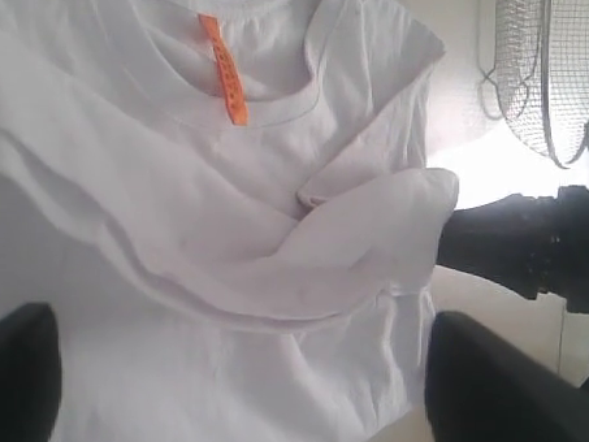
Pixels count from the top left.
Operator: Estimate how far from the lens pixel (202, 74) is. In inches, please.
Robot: Roughly 11.8 inches.
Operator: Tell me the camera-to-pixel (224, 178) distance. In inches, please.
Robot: Somewhere near 12.9 inches.
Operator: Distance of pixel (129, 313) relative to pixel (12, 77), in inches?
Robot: It's about 4.5 inches.
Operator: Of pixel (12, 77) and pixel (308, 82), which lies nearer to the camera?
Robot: Pixel (12, 77) is closer to the camera.
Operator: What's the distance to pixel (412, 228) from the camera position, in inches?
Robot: 14.8 inches from the camera.
